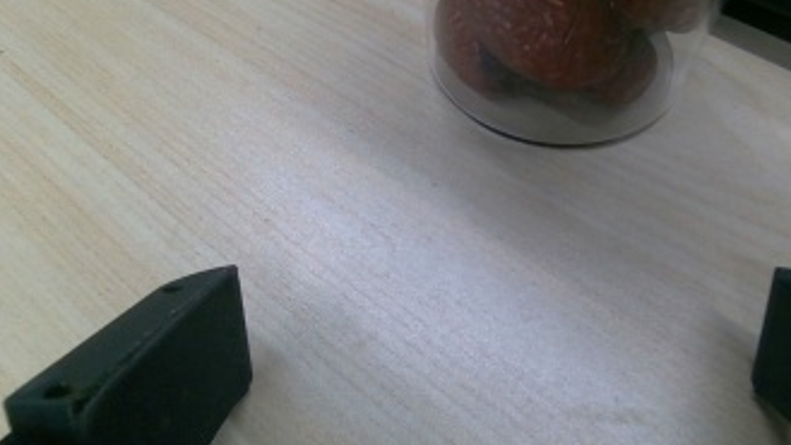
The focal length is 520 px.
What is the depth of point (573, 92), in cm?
10.7
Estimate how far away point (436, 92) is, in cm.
12.9
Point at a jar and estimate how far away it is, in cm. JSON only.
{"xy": [566, 42], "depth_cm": 9.8}
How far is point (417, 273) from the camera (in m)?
0.106
